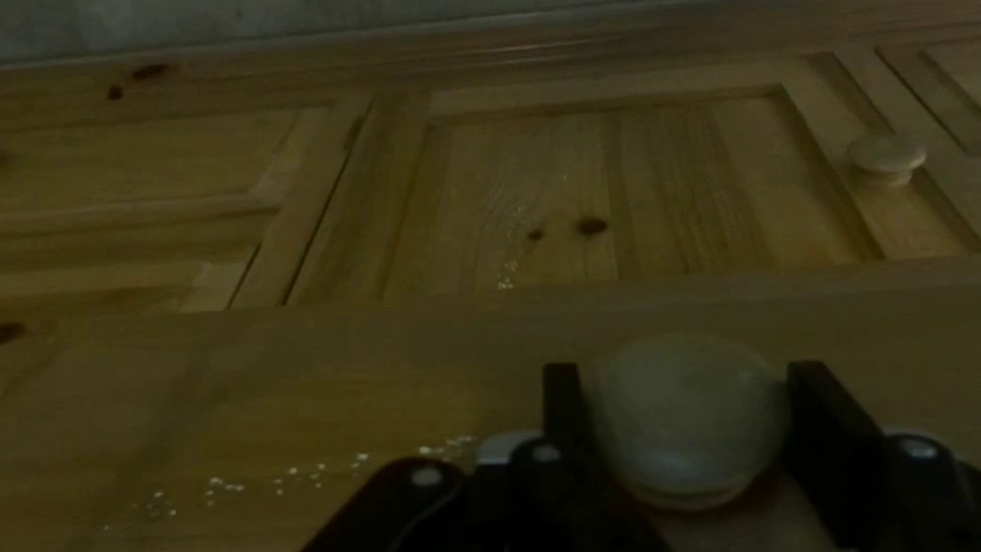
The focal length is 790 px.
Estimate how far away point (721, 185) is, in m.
0.500
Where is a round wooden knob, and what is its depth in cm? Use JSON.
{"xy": [697, 417], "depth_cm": 16.0}
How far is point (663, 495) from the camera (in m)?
0.158
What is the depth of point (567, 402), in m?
0.146
